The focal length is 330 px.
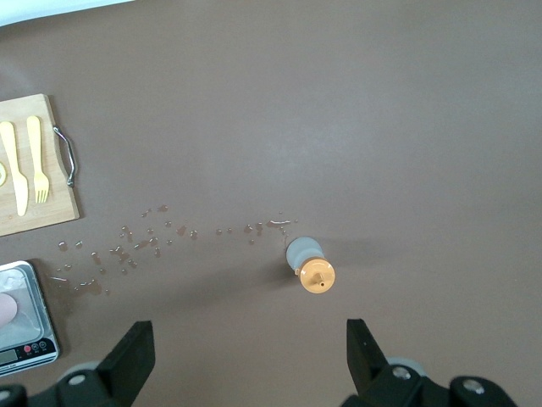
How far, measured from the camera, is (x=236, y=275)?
650 millimetres

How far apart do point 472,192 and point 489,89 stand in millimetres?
207

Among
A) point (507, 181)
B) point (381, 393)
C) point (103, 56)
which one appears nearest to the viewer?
point (381, 393)

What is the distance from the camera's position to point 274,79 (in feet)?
2.06

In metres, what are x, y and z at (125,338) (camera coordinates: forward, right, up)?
(0.136, -0.061, -0.056)

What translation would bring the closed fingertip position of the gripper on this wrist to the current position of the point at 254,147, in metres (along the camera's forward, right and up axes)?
(0.473, -0.025, 0.170)

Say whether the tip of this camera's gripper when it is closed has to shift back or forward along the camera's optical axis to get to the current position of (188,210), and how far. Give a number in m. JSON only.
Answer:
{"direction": "forward", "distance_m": 0.475}

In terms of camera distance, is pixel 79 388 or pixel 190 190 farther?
pixel 190 190

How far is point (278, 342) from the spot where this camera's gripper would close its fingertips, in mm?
544

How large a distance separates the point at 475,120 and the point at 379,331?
0.47m

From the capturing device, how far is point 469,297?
0.67 meters

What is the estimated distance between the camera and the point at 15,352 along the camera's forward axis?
2.024 feet

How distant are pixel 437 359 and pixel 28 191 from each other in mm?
874

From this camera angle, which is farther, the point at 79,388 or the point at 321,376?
the point at 321,376

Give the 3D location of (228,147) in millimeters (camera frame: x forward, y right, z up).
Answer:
(635, -87, 110)

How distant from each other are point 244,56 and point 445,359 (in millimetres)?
737

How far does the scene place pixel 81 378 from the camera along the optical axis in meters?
0.10

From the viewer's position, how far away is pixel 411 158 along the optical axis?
0.65m

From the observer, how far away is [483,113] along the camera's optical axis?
64.8 centimetres

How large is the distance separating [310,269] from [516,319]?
50.9 cm

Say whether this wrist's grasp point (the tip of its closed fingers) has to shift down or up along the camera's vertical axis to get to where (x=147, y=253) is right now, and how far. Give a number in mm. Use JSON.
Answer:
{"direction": "down", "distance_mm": 37}

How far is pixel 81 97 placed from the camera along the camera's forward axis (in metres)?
0.62

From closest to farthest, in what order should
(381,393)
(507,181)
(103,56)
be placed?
(381,393), (103,56), (507,181)

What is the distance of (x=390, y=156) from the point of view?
0.65m

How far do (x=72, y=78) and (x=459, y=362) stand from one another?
959 millimetres

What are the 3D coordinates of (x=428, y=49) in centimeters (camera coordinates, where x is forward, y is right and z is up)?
(63.6, 30.5, 30.4)
